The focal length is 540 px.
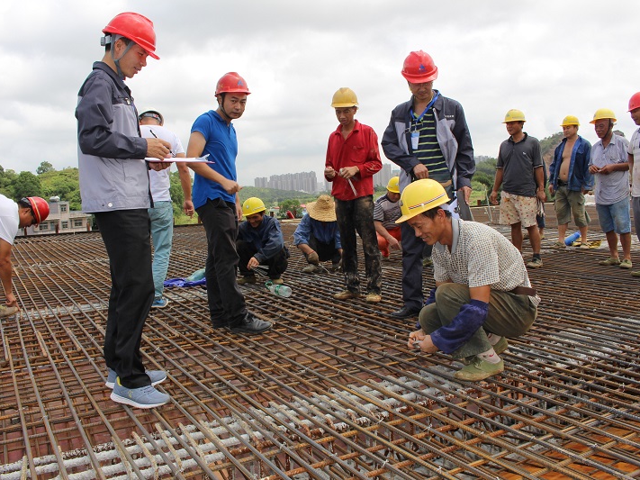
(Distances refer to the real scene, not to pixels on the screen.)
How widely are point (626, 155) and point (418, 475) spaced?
182 inches

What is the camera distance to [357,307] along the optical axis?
153 inches

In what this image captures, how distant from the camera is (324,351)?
9.43 feet

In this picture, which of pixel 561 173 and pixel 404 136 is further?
pixel 561 173

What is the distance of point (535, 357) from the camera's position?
2673mm

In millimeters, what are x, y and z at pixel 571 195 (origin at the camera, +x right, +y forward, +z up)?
(2858, 6095, 502)

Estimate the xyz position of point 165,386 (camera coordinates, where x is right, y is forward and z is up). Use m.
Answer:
(-0.72, 2.49, -0.68)

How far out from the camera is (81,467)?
2091mm

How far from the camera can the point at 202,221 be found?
3.29 m

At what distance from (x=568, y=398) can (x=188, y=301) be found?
2.97 metres

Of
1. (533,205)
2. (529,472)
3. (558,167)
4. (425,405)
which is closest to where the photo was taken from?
(529,472)

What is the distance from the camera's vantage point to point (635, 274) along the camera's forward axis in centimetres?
459

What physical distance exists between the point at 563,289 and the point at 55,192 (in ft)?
160

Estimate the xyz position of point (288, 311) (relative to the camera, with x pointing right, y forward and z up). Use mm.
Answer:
(-225, 3830, -508)

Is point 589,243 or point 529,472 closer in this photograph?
point 529,472

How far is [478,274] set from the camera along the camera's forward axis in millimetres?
2242

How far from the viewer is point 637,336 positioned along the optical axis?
295cm

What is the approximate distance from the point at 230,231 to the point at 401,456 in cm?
183

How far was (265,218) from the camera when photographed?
4786 mm

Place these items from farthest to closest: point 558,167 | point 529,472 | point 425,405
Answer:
point 558,167 > point 425,405 > point 529,472

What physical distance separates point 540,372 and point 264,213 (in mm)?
2878

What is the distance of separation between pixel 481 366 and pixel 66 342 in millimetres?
2417

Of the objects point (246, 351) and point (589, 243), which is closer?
point (246, 351)
